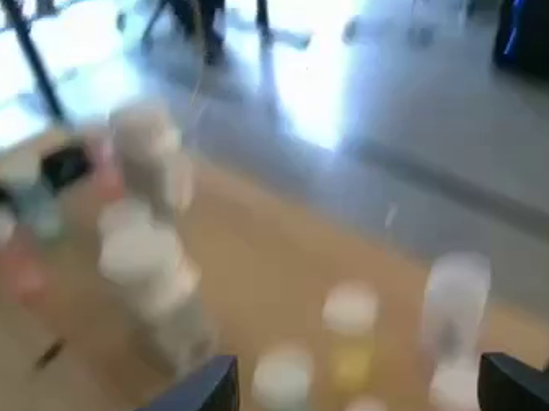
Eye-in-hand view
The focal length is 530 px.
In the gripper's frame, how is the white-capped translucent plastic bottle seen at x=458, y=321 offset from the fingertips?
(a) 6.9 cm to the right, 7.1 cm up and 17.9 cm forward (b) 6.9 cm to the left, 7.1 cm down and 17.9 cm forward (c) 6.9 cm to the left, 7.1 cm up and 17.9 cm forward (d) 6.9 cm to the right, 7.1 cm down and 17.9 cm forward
d
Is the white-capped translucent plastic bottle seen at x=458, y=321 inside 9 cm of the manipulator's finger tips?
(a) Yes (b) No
b
